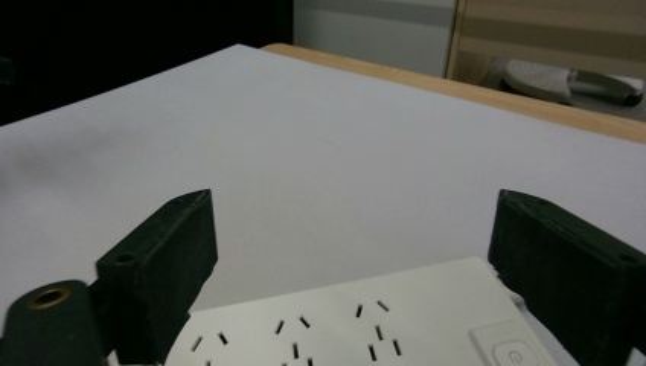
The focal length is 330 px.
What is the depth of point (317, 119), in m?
0.401
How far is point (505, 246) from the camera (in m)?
0.090
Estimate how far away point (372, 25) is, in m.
1.511
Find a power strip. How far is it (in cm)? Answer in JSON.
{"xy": [428, 316], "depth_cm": 17.6}
